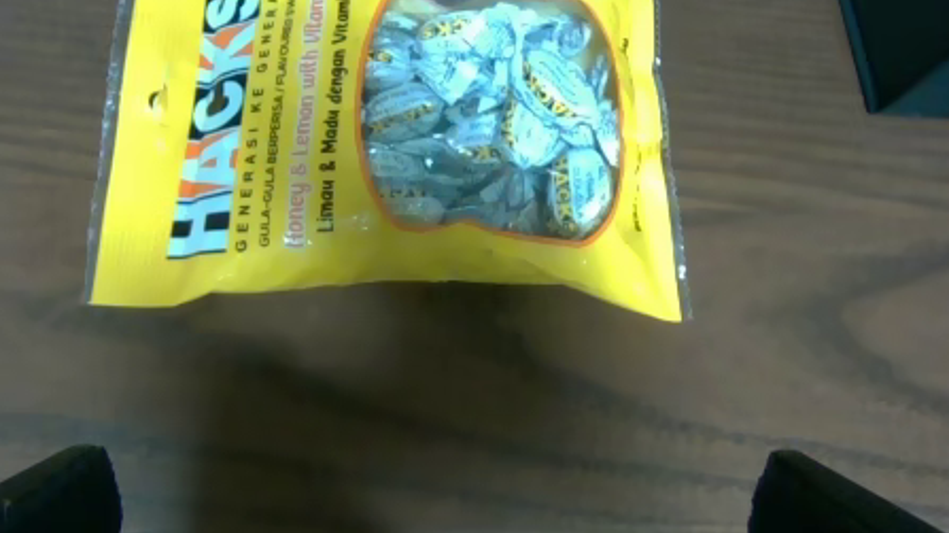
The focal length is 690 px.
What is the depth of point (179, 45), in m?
0.207
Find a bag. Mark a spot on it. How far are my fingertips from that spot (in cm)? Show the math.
Where the fingertips would meet: at (423, 485), depth ≈ 9.5 cm
Bag: at (370, 132), depth ≈ 18.6 cm
Ahead = object depth - fingertip depth = 18.6 - 9.5 = 9.1 cm
Right of the fingertips ≈ -1.5 cm
Down from the fingertips ≈ -6.3 cm
Total distance = √(ahead² + right² + down²) = √(9.1² + (-1.5)² + (-6.3)²) = 11.2 cm
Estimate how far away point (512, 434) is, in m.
0.196
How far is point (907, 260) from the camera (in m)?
0.226
